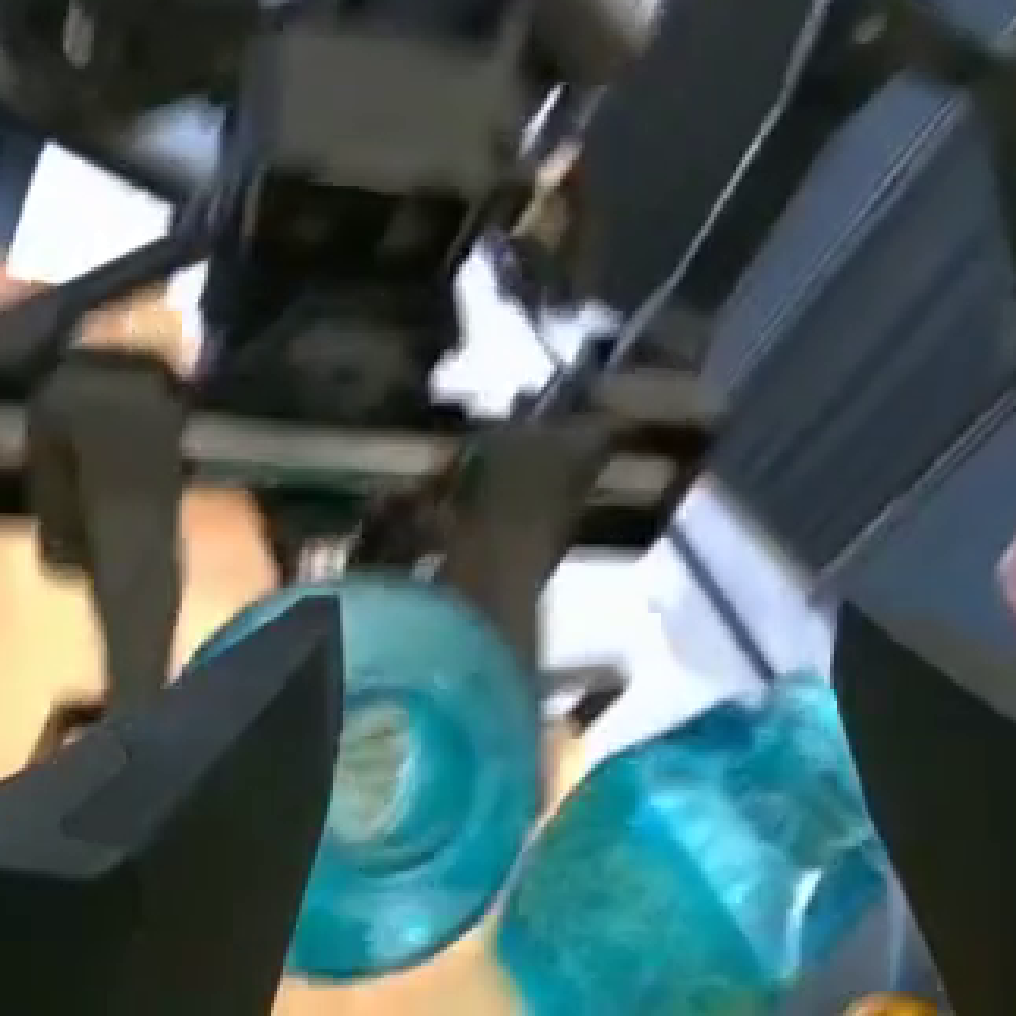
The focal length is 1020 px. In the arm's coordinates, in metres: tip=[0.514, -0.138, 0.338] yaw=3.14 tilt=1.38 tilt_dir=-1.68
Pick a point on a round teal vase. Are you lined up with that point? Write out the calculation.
Round teal vase: at (394, 759)
Where the gripper would land, going straight down: (316, 962)
Offset right in the picture: about 0.002 m
Offset up in the picture: about 0.025 m
Picture right, in the arm's axes = (cos(yaw), sin(yaw)) = (cos(3.14), sin(3.14)) = (-1.000, 0.002)
Picture up, in the arm's axes = (-sin(yaw), cos(yaw)) = (-0.002, -1.000)
Move = offset right * picture right + offset up * picture up = 0.002 * (-1.000, 0.002) + 0.025 * (-0.002, -1.000) = (-0.002, -0.025) m
New position = tip + move = (0.514, -0.138) + (-0.002, -0.025) = (0.512, -0.163) m
Length of the move = sqrt((-0.002)^2 + (-0.025)^2) = 0.025 m
Lined up (within 0.02 m)? 0.025 >= 0.02, so no
